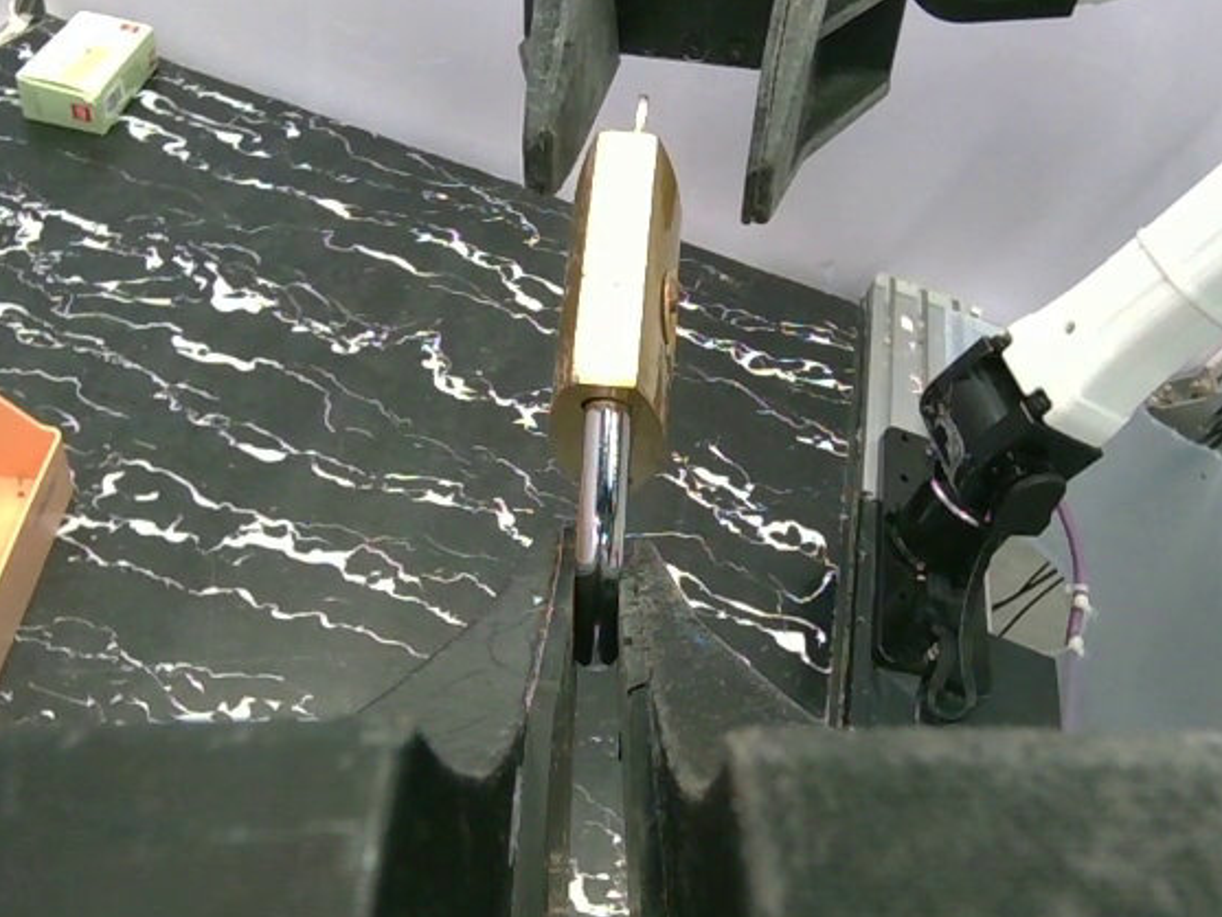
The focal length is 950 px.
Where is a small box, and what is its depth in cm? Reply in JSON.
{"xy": [82, 75], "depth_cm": 66.9}
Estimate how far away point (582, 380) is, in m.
0.124
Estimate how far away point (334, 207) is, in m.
0.694
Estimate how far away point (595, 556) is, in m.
0.123
